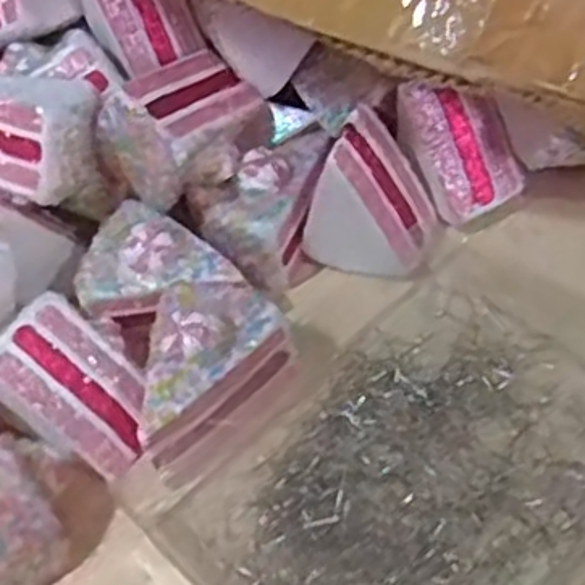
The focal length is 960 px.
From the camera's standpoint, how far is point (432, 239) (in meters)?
0.54

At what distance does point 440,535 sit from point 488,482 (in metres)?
0.04

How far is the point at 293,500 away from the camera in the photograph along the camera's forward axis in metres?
0.46

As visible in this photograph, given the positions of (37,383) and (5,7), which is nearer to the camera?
(37,383)

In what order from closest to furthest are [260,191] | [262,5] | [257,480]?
[262,5], [257,480], [260,191]

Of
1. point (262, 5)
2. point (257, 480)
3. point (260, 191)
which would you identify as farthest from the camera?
point (260, 191)

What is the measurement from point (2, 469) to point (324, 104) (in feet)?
0.85

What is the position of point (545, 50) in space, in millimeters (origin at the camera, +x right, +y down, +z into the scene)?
(123, -117, 450)

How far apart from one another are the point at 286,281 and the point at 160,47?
0.16 meters

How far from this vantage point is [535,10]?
1.455 ft

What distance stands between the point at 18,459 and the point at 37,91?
0.21 meters

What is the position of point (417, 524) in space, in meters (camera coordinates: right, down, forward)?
(0.056, 0.102, 0.434)

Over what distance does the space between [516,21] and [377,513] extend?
0.783 ft

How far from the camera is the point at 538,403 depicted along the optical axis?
46.8cm

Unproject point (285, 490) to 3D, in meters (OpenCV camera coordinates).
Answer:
(-0.002, 0.092, 0.462)

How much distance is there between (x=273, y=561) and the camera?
441 millimetres

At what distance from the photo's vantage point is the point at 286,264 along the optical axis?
56.7 cm

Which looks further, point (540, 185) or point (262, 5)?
point (540, 185)

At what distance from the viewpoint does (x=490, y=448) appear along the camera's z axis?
1.499ft

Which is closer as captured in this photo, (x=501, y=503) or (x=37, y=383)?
(x=501, y=503)

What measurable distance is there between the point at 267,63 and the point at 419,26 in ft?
0.47

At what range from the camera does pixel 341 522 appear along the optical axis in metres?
0.44

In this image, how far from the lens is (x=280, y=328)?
47.9cm
